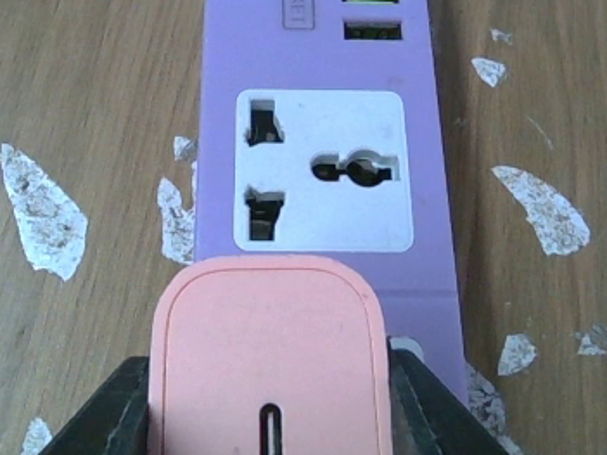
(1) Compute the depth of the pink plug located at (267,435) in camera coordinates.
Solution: Looks like 78 mm.
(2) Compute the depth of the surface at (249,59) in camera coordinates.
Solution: Looks like 137 mm.
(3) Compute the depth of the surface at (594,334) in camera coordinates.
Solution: Looks like 159 mm.
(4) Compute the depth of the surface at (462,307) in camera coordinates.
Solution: Looks like 158 mm.
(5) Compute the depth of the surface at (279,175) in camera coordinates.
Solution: Looks like 130 mm.
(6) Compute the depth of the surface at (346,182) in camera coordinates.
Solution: Looks like 131 mm.
